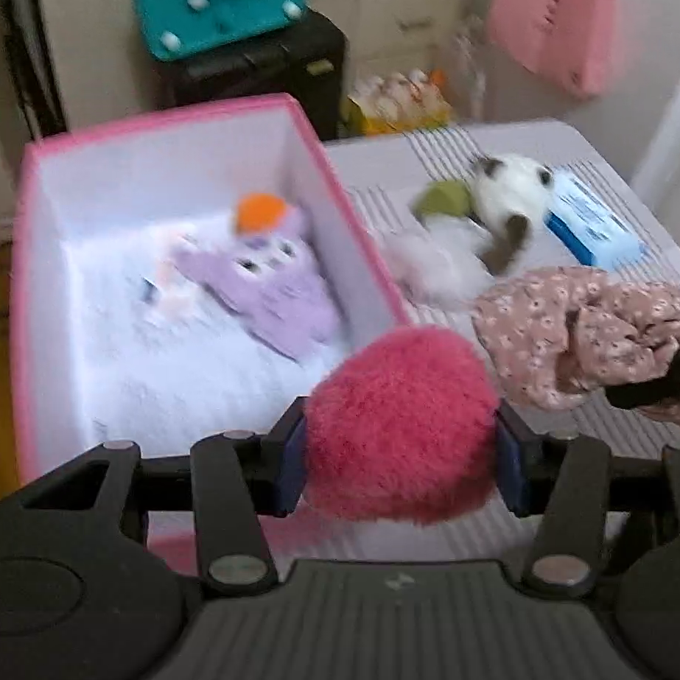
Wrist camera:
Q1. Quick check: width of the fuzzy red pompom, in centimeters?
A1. 4.5 cm

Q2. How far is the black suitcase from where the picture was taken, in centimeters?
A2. 91.0 cm

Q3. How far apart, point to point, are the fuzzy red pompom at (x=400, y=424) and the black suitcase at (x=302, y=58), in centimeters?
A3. 91.1 cm

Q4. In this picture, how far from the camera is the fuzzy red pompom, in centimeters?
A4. 12.5 cm

